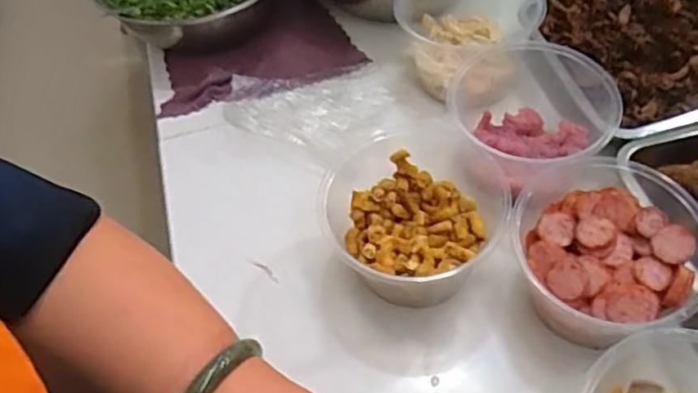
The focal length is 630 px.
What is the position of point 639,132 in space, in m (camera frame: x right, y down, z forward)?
(0.307, -0.067, 0.627)

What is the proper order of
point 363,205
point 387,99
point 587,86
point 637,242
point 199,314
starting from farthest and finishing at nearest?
1. point 387,99
2. point 587,86
3. point 363,205
4. point 637,242
5. point 199,314

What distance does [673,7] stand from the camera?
755mm

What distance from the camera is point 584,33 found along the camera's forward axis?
2.388ft

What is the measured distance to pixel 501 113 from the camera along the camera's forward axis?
0.702m

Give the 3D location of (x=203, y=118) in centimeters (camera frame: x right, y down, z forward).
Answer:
(-16.7, -9.3, 75.5)

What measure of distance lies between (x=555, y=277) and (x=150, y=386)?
33.0 cm

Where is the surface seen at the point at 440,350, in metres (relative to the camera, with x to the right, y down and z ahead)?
(0.084, 0.138, 0.564)

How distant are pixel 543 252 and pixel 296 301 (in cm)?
23.9

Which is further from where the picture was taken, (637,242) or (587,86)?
(587,86)

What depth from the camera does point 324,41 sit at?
83.0 centimetres

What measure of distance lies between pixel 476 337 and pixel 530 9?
419 mm

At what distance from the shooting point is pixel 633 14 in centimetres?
74.2

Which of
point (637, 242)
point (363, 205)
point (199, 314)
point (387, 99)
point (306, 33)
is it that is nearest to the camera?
point (199, 314)

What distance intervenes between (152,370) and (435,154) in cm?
42.9

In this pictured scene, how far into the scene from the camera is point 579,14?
0.752 metres

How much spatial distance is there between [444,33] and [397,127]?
14.7 centimetres

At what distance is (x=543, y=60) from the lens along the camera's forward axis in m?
0.716

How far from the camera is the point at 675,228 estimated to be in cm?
51.0

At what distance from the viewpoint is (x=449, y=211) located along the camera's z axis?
23.78 inches

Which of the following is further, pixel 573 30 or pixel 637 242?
pixel 573 30

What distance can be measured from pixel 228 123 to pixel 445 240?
288mm

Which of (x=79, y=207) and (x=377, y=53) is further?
(x=377, y=53)
